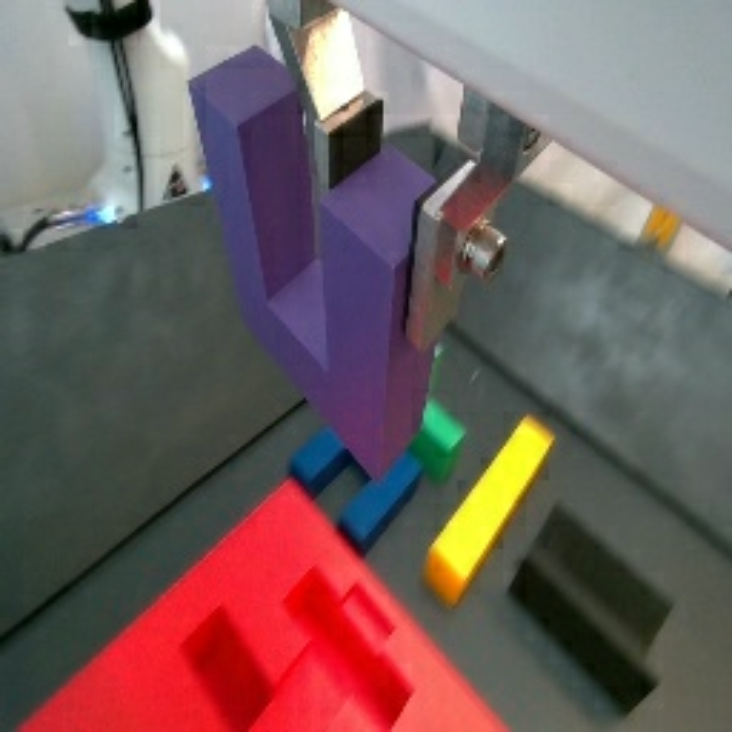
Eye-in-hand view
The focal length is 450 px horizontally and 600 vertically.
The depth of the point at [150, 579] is 0.393 metres.
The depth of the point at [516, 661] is 0.398 metres.
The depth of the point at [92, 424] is 0.394 metres.
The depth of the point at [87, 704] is 0.283 metres.
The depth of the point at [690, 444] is 0.536 metres.
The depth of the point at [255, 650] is 0.319 metres.
